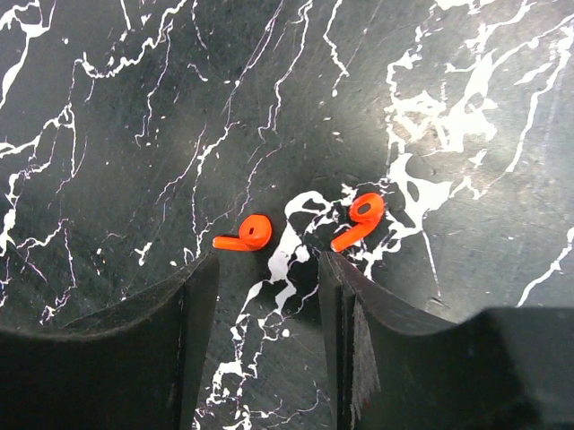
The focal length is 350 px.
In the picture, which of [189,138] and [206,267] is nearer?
[206,267]

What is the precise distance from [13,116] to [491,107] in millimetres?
258

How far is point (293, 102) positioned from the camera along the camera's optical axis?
0.164 m

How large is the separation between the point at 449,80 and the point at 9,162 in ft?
0.824

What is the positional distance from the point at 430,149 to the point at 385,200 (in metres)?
0.029

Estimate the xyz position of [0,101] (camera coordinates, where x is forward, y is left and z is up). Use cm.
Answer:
(21.2, 17.4, 7.1)

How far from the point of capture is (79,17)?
18.9 centimetres

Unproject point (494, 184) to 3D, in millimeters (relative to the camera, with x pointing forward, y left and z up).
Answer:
(146, -87, 14)

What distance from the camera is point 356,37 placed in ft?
0.502

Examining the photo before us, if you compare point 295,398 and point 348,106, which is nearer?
point 348,106

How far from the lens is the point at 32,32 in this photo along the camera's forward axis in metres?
0.198

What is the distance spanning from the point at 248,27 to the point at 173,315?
14.0cm

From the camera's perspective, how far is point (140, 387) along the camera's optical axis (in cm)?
6.3

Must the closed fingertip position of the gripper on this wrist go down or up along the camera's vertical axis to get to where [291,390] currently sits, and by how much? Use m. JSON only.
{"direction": "down", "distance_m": 0.074}

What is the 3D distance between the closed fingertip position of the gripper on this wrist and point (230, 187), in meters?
0.048

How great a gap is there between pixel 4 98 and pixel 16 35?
0.037 metres

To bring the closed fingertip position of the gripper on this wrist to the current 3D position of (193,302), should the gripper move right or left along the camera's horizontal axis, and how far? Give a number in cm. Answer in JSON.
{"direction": "left", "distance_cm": 1.8}

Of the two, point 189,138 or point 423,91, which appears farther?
point 189,138

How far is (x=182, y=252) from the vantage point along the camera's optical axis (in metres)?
0.192

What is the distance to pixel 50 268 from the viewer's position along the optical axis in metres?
0.219

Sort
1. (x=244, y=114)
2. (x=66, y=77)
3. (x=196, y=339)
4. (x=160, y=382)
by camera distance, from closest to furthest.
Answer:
(x=160, y=382) → (x=196, y=339) → (x=244, y=114) → (x=66, y=77)

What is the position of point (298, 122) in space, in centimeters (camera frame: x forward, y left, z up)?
(16.5, -0.5, 4.5)

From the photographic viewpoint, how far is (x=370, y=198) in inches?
5.94

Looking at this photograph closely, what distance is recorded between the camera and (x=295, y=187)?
17.0 cm

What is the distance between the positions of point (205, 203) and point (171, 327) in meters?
0.110

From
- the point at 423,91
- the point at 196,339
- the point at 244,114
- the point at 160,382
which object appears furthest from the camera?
the point at 244,114

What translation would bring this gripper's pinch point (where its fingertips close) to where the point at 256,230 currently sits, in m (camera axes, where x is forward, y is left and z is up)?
(0.017, 0.007, 0.011)
